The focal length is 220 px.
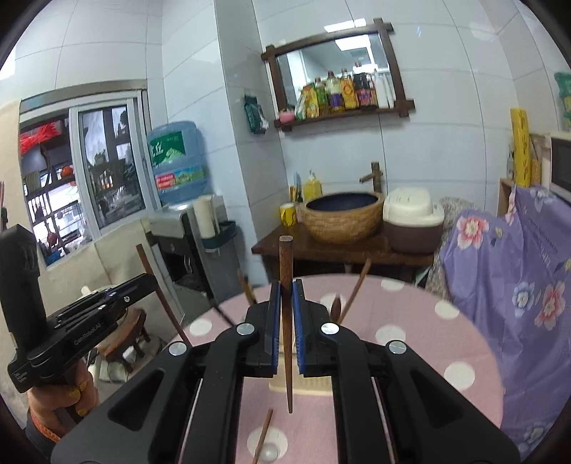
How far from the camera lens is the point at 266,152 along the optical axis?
1.13m

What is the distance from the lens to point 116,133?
2.742ft

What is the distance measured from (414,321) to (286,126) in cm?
113.1

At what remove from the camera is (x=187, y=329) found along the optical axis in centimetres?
53.7

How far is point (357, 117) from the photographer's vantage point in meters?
0.99

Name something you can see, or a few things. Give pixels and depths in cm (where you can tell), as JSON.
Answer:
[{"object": "holder", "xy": [314, 387], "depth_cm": 31.2}, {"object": "loose chopstick", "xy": [262, 435]}, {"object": "purple floral cloth", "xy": [518, 271]}]

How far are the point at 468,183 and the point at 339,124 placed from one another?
777 millimetres

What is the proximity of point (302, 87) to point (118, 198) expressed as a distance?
1189 mm

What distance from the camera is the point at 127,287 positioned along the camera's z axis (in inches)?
5.86

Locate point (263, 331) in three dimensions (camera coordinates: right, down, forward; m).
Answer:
(-0.009, 0.040, 0.081)

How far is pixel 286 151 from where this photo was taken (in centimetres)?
125.8

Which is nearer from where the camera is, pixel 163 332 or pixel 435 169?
pixel 435 169

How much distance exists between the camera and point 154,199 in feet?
3.55

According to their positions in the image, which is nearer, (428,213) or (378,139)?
(428,213)

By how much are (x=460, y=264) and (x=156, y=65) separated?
1.84m

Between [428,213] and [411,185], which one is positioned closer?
[428,213]

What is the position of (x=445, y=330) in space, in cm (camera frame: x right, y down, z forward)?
(36.1, 22.6, 35.9)

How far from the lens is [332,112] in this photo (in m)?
0.97
